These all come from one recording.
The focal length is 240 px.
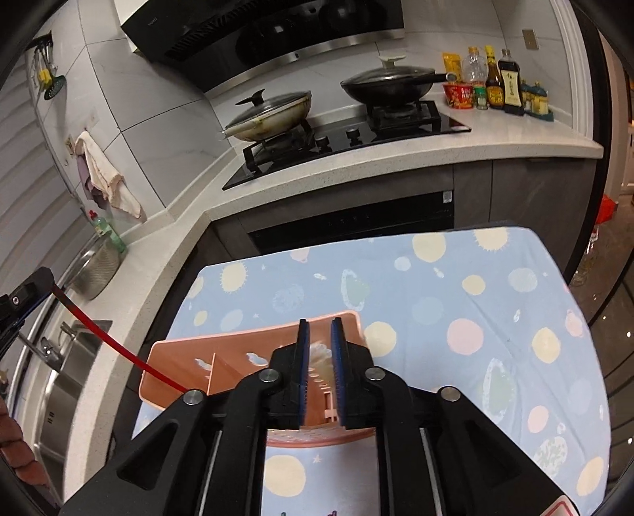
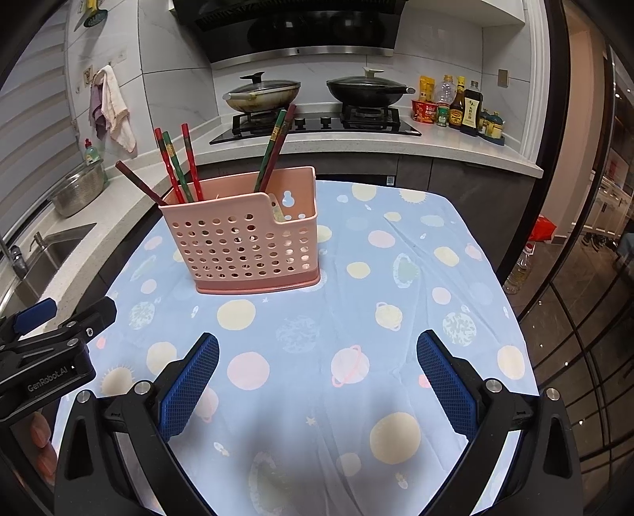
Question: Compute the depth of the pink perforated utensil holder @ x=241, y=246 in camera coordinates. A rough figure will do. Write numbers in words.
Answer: Two hundred seventy-eight millimetres.

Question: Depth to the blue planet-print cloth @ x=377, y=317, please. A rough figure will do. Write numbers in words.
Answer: Two hundred ninety-two millimetres.

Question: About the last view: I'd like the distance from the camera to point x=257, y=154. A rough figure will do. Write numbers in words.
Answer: Six hundred ninety-two millimetres.

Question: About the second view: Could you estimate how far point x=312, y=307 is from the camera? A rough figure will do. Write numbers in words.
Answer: Three hundred eight millimetres.

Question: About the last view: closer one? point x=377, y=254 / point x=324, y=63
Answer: Point x=377, y=254.

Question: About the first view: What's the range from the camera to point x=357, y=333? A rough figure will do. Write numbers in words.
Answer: One hundred forty-nine millimetres.

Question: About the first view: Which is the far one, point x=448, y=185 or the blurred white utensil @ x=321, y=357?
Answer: Point x=448, y=185.

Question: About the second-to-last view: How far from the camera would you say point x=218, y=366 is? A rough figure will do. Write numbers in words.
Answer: One hundred eighty-six millimetres.

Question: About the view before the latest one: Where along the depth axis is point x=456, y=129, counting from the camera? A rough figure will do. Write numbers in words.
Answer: Five hundred six millimetres.

